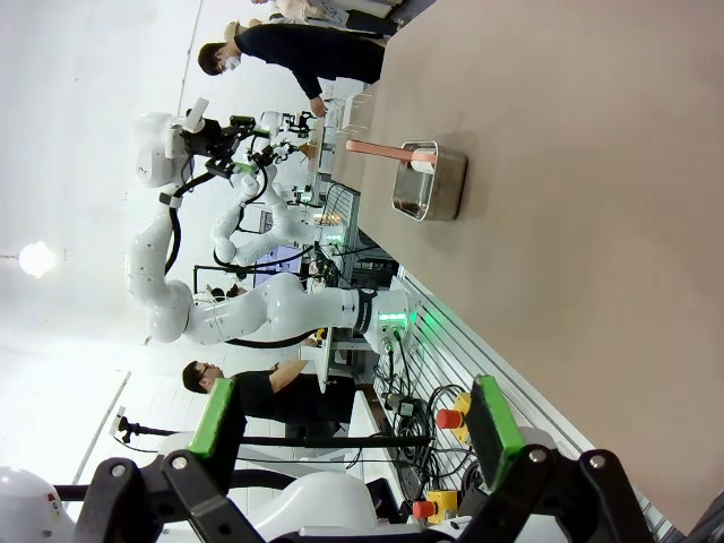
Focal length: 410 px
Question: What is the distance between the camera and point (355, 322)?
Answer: 1130 mm

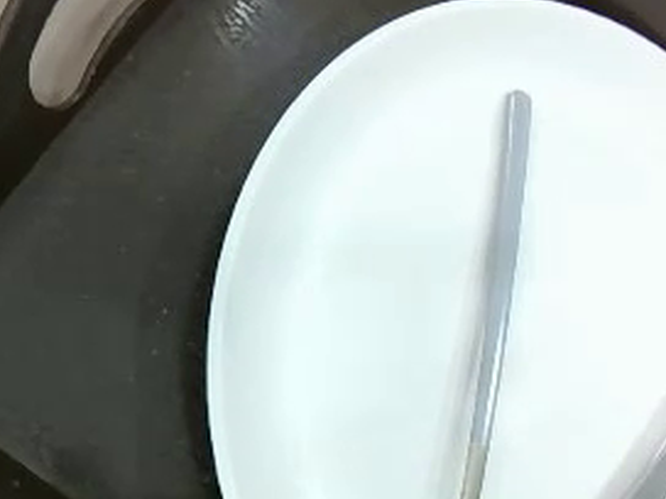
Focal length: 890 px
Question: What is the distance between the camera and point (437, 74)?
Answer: 285 mm

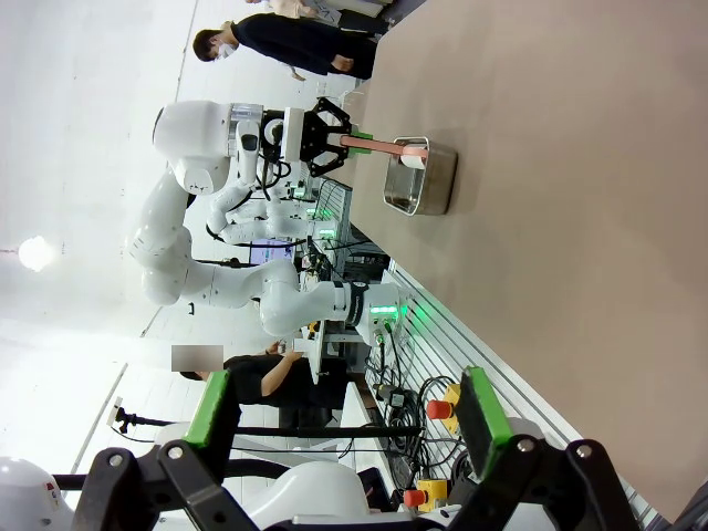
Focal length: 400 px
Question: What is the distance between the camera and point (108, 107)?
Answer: 3560 mm

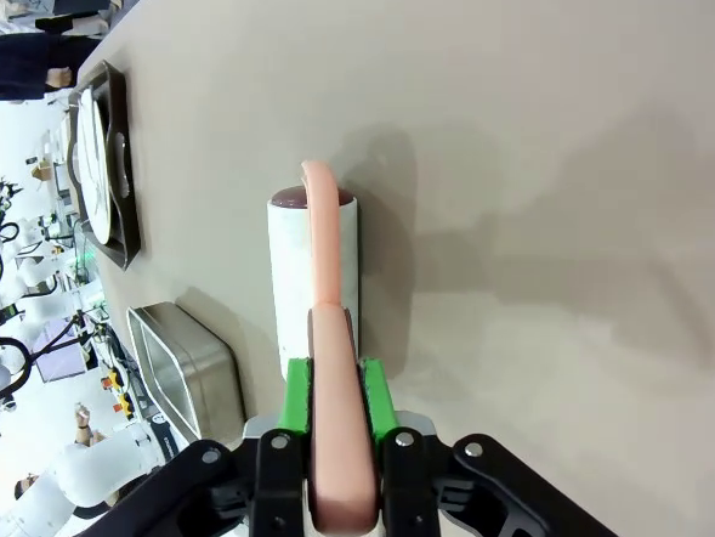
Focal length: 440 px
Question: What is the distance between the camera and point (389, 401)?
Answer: 125 mm

